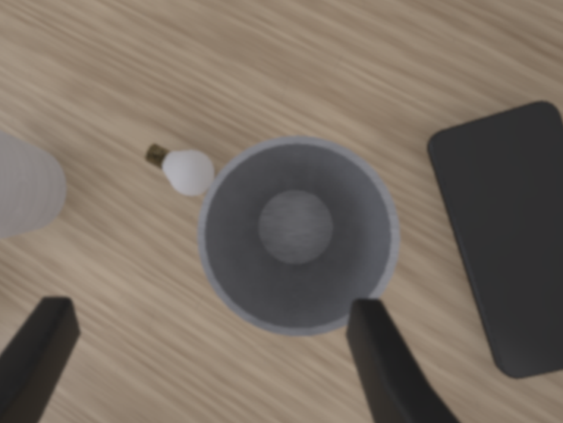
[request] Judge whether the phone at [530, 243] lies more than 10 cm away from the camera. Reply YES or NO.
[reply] YES
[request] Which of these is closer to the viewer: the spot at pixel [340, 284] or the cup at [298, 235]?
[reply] the spot at pixel [340, 284]
